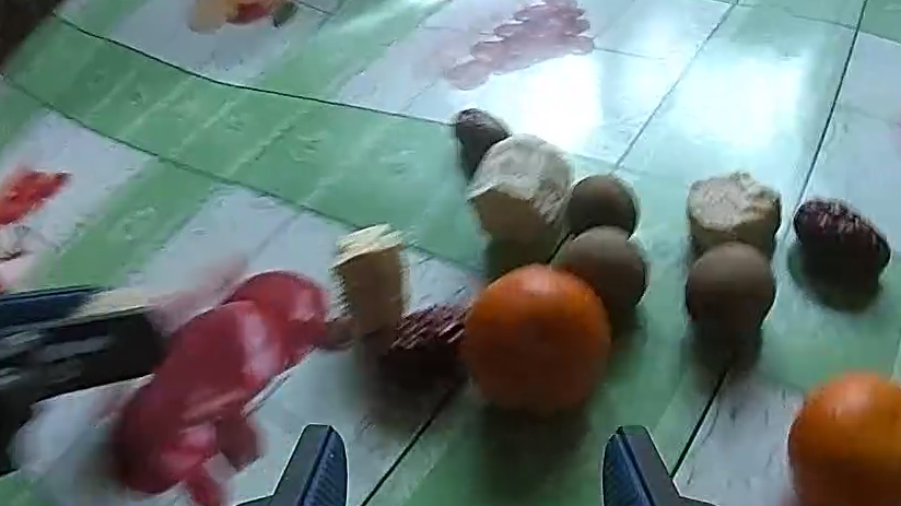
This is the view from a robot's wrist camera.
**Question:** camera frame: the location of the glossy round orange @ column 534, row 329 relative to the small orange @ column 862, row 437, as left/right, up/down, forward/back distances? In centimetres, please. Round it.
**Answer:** 6 to the left / 2 up / 3 forward

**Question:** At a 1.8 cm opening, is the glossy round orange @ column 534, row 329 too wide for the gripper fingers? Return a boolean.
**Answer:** True

